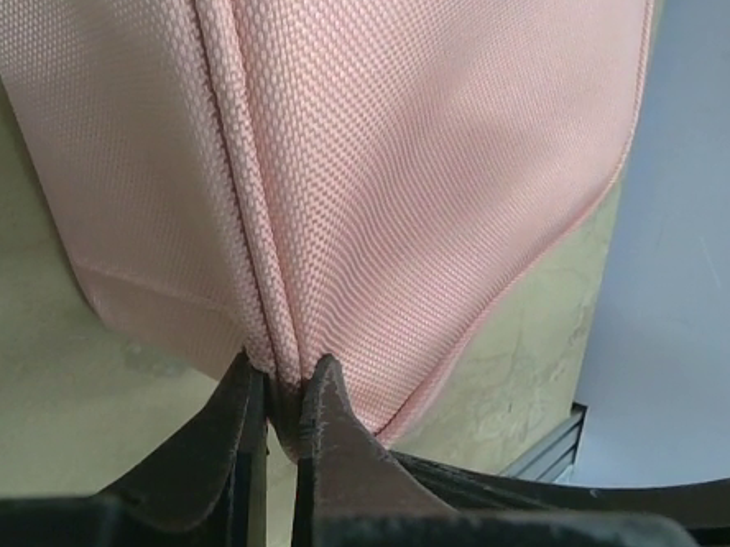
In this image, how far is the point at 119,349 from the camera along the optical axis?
0.21 metres

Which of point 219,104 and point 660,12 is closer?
point 219,104

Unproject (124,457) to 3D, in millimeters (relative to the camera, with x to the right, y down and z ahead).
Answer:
(-85, 65, 222)

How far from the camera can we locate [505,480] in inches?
7.63

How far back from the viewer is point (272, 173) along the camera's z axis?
10.8 cm

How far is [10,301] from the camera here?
0.17 metres

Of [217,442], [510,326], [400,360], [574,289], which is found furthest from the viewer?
[574,289]

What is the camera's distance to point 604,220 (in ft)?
2.16

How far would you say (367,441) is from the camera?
0.307 ft

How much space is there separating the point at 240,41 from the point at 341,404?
0.202 ft

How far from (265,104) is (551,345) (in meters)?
0.55

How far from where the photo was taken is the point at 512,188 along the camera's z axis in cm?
18.4

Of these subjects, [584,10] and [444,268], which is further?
[584,10]

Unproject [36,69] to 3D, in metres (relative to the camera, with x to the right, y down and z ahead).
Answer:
(-0.071, -0.044, 0.132)

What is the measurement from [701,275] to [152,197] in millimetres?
666

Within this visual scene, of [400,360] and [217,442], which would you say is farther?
[400,360]

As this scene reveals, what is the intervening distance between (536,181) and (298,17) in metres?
0.12

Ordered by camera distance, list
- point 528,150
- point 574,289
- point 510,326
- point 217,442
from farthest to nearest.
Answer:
point 574,289, point 510,326, point 528,150, point 217,442

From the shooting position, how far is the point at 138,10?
98 mm

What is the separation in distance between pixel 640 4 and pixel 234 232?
186 millimetres

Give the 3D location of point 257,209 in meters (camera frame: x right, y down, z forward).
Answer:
(-0.019, -0.011, 0.109)

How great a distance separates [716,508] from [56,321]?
191 mm

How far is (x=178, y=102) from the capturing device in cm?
10.2
